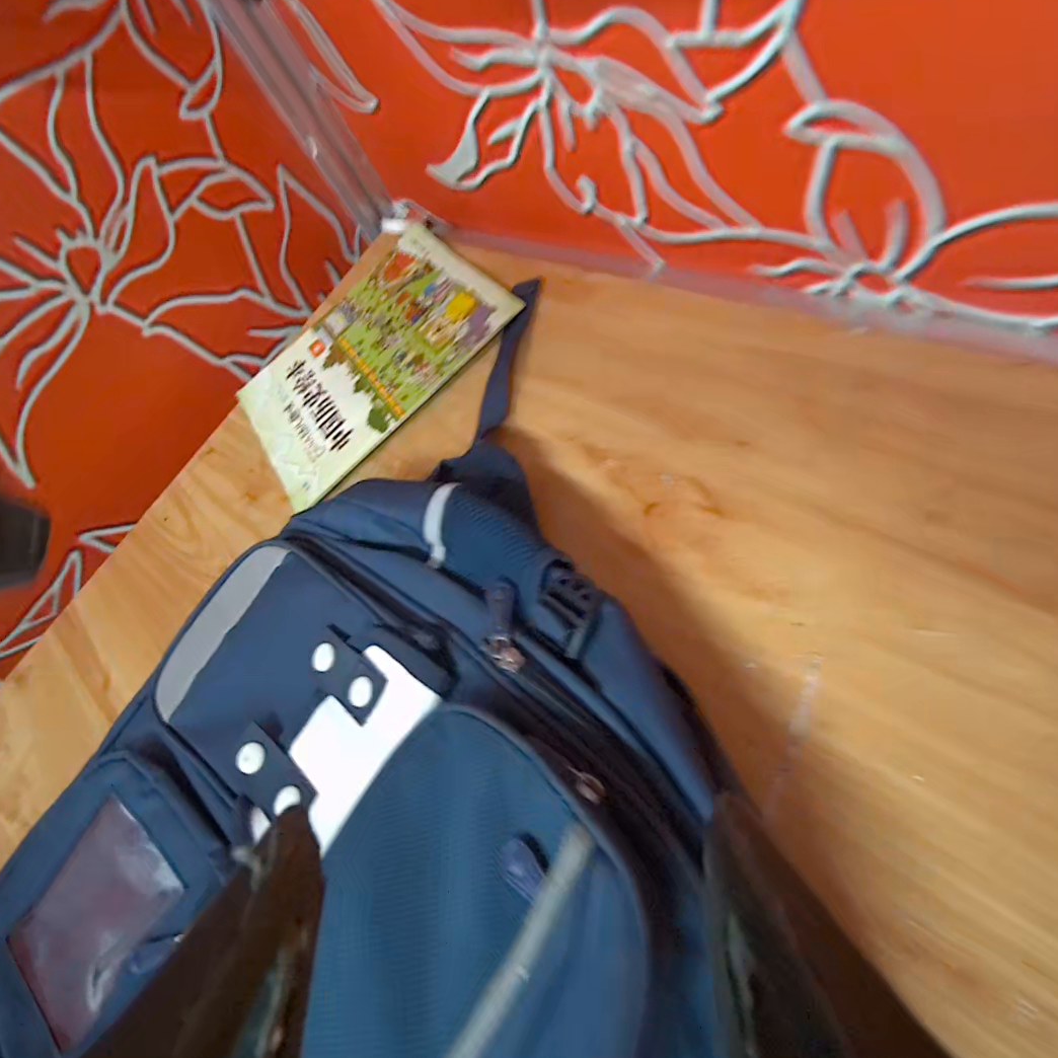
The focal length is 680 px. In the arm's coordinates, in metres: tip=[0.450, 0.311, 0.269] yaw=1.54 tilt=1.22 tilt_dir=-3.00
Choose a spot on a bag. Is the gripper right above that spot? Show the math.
Bag: at (403, 685)
Where the gripper would land: (771, 980)
Error right in the picture ≈ -0.145 m
Error up in the picture ≈ 0.117 m
Picture right, in the arm's axes = (cos(yaw), sin(yaw)) = (cos(1.54), sin(1.54)) = (0.031, 1.000)
Picture up, in the arm's axes = (-sin(yaw), cos(yaw)) = (-1.000, 0.031)
Move = error right · picture right + error up · picture up = -0.145 · (0.031, 1.000) + 0.117 · (-1.000, 0.031) = (-0.121, -0.141) m
New position = tip + move = (0.450, 0.311) + (-0.121, -0.141) = (0.329, 0.170) m
Distance to move = √((-0.121)² + (-0.141)²) = 0.186 m
Lined up (within 0.02 m)? 0.186 ≥ 0.02, so no
